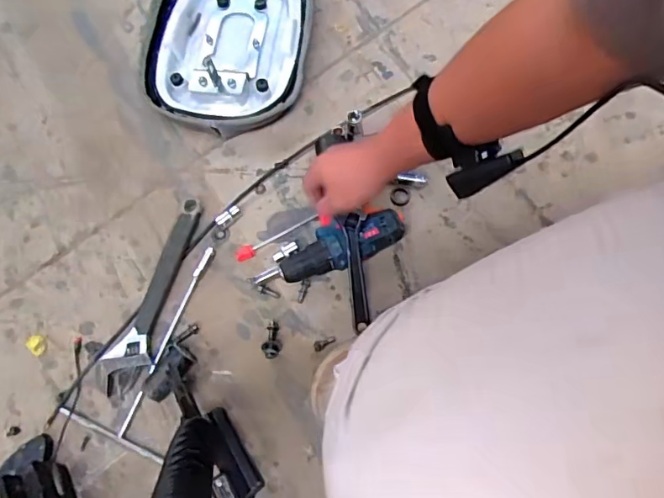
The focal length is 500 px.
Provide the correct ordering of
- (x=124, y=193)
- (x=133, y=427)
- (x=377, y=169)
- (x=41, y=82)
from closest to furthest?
(x=377, y=169) → (x=133, y=427) → (x=124, y=193) → (x=41, y=82)

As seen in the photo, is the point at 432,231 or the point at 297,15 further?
the point at 297,15

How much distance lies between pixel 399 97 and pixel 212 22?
0.35 metres

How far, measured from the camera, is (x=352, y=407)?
21.9 centimetres

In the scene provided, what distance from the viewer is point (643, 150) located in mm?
742

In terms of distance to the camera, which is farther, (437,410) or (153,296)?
(153,296)

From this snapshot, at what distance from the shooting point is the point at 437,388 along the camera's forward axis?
198 mm

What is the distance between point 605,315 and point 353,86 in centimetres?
68.3

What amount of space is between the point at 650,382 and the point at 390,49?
75.8cm

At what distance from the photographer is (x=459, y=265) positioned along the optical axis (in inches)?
28.55

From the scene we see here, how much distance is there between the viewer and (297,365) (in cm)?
68.9

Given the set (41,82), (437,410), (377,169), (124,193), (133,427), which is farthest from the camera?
(41,82)

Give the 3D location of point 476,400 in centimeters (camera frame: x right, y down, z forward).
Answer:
(5.5, 5.8, 19.1)

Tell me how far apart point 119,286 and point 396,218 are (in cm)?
40.7

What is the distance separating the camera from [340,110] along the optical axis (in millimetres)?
816

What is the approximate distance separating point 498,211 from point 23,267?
0.70 metres

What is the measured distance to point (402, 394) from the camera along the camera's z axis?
204 millimetres

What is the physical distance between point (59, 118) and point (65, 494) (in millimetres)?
567

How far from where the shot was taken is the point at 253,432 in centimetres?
65.9

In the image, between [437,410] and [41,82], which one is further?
[41,82]

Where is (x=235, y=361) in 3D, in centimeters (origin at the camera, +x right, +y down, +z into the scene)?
(-13.3, 15.4, 69.4)

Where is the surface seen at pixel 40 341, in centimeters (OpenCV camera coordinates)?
(-40.7, 13.0, 70.4)

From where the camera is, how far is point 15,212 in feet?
2.55
